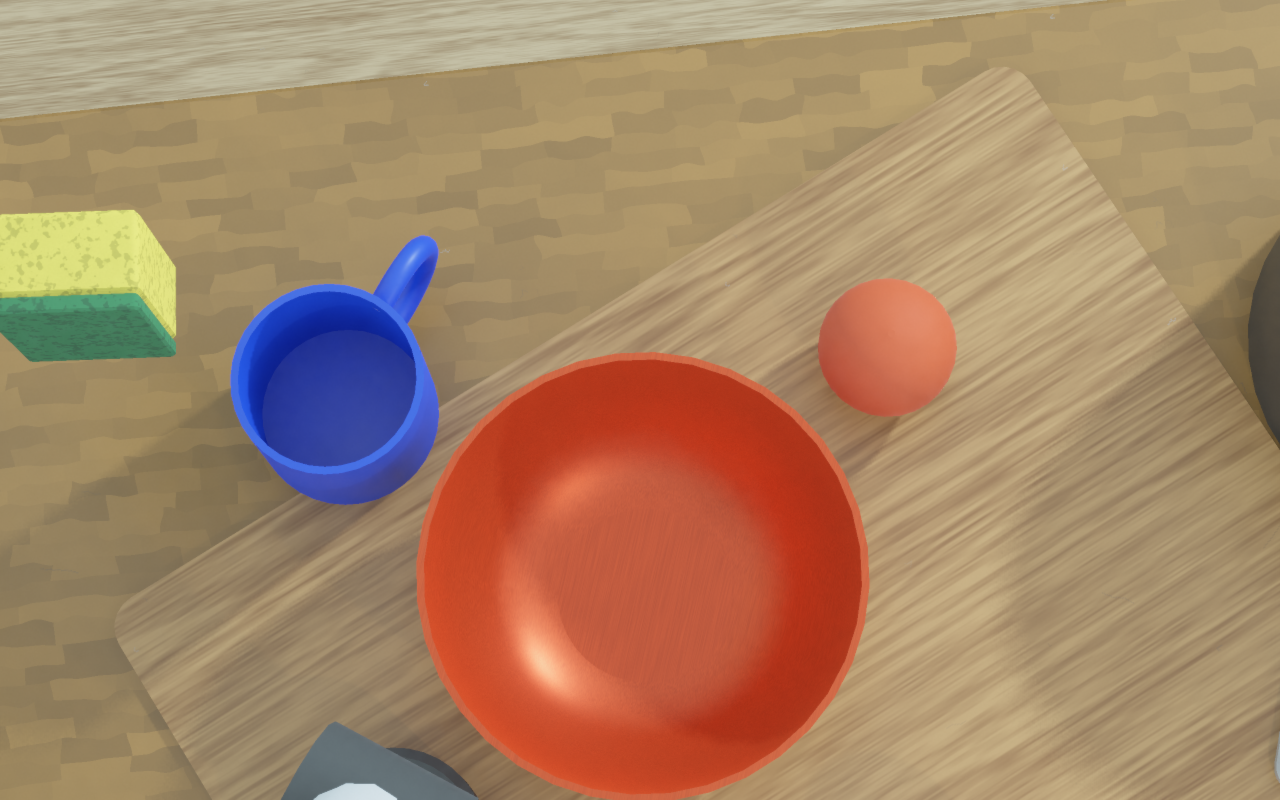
The actual distance between the bowl near column 642, row 577 and the sponge near column 85, row 287 is close to 0.30 metres.
The sponge near column 85, row 287 is at a depth of 1.14 metres.
Measured from the camera, the bowl near column 642, row 577 is 1.33 metres away.
The ball near column 887, row 347 lies at roughly 1.29 metres from the camera.
Of the spot at pixel column 312, row 83 and the spot at pixel column 891, row 436, the one farther from the camera is the spot at pixel column 312, row 83.
The distance from the ball near column 887, row 347 to the mug near column 341, row 384 is 0.23 metres.
